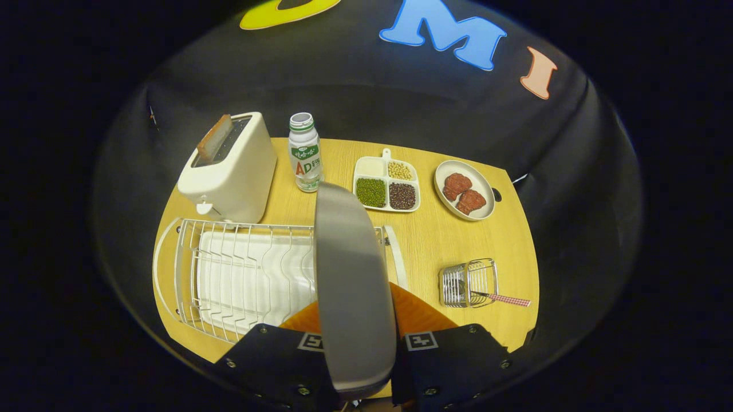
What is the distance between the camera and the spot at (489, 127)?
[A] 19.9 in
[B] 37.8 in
A
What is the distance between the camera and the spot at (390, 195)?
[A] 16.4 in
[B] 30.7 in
A
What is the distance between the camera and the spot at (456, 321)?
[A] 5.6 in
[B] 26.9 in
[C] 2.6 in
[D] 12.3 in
D
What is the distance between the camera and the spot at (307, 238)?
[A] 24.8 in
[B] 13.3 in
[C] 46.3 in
B
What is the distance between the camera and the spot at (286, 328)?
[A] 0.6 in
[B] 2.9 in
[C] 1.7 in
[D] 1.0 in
B
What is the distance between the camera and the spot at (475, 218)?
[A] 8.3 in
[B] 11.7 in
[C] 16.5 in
C
